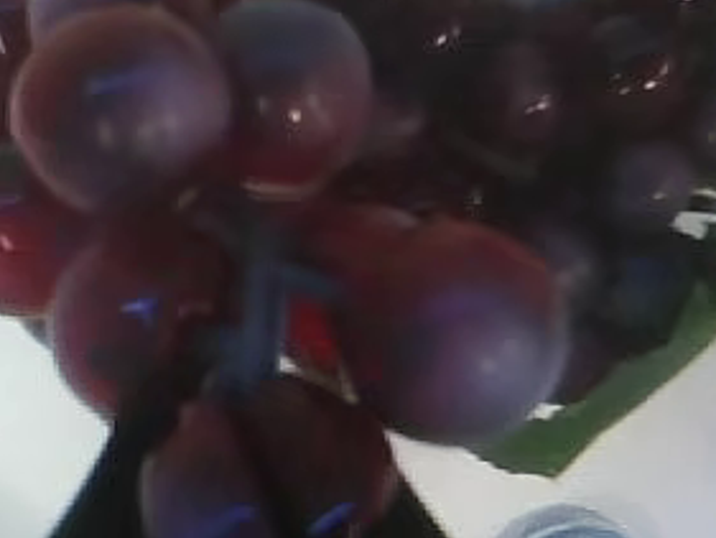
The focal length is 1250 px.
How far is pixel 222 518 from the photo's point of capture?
9.1 centimetres

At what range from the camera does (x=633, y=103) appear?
0.181m

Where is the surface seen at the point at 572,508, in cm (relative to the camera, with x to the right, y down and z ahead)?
(4.4, 4.9, 27.3)

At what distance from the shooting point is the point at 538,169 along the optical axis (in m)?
0.178

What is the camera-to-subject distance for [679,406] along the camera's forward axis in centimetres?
27.4

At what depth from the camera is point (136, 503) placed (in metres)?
0.099

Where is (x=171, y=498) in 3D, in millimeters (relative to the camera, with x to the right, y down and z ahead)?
(-14, 18, 98)

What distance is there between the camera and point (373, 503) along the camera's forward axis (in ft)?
0.330

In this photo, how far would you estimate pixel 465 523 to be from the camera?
269mm

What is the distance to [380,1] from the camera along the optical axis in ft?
0.578

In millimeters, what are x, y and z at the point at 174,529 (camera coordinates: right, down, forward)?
(-13, 19, 92)

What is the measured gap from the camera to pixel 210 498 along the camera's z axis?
0.302 feet
